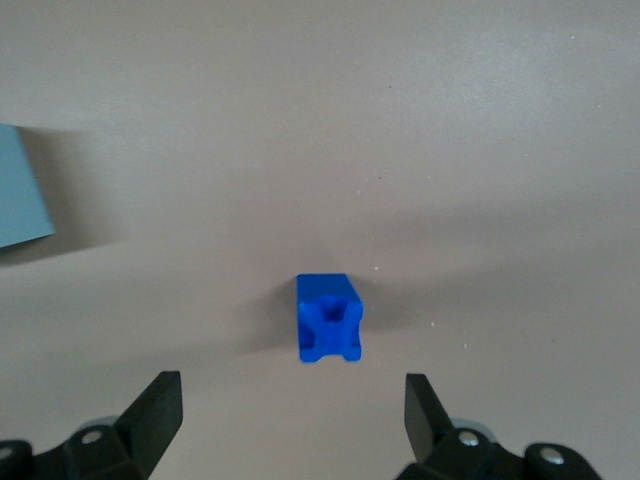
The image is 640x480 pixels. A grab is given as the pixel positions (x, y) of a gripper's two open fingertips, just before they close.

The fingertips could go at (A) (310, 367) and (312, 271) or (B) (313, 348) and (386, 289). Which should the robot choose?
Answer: A

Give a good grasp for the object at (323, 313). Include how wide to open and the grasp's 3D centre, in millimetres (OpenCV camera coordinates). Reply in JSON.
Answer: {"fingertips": [[282, 322], [369, 317]], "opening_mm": 68, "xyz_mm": [2, 61, 298]}

